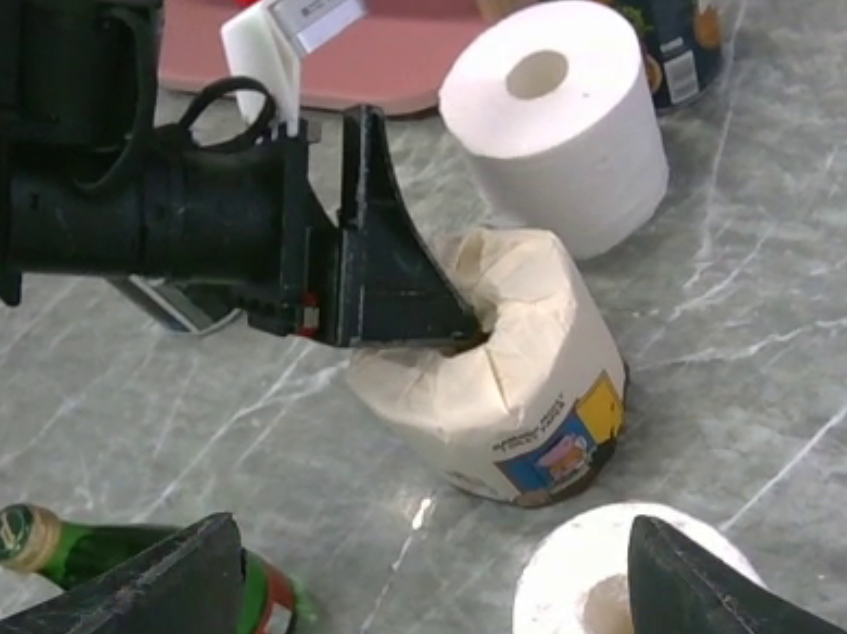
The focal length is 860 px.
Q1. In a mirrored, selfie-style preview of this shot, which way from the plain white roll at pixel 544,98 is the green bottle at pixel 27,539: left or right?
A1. Right

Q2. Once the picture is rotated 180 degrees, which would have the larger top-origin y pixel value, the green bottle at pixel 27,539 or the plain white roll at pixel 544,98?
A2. The plain white roll

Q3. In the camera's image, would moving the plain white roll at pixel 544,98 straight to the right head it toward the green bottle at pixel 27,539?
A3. No

